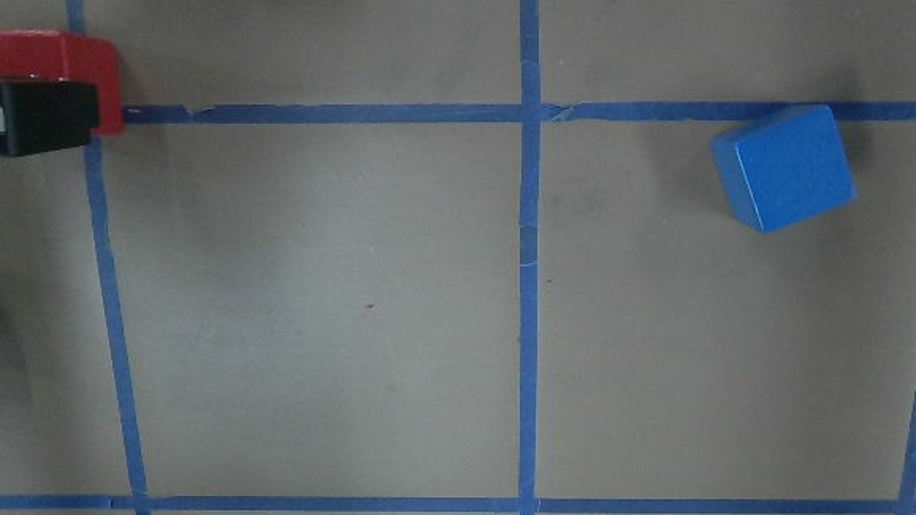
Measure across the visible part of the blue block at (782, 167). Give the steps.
Real size ≈ 6.0 cm
Endpoints: (725, 187), (842, 148)
Apparent size = √((842 - 725)² + (187 - 148)²) = 123 px
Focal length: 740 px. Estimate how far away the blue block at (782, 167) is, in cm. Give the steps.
Distance = focal length · real size / apparent size = 740 · 6.0 / 123 = 36.1 cm
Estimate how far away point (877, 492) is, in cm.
46.3
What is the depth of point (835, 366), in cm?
44.2
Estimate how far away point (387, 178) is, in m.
0.416
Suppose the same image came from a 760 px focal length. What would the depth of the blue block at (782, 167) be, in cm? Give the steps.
Distance = focal length · real size / apparent size = 760 · 6.0 / 123 = 37.1 cm
